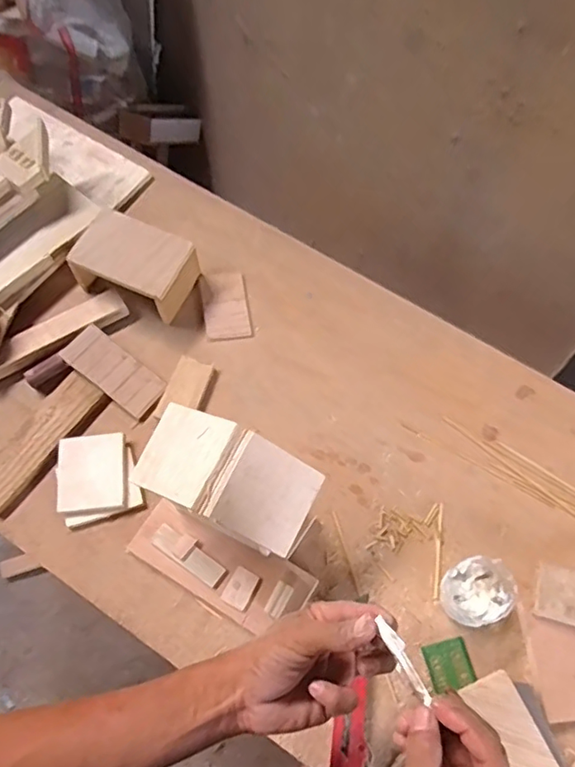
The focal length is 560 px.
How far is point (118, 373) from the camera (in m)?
0.682
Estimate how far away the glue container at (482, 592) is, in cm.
58.5
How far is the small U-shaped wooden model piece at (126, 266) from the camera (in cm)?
71.2
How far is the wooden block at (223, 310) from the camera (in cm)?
73.1
